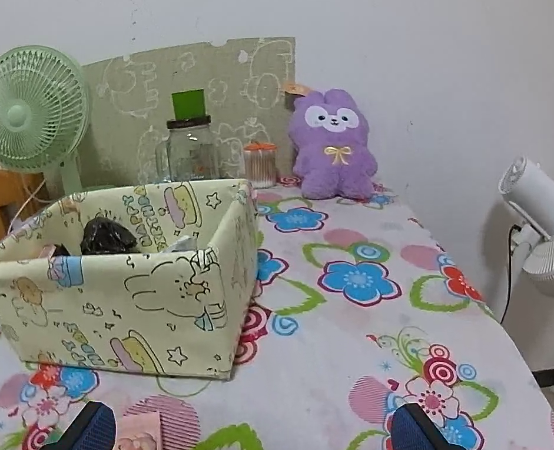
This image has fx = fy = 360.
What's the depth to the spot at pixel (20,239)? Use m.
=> 0.256
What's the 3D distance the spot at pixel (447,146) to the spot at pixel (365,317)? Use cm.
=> 55.8
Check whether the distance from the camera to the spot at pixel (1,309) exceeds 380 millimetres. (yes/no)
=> no
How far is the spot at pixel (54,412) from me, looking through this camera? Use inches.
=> 7.6
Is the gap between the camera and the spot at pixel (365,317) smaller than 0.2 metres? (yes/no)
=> no
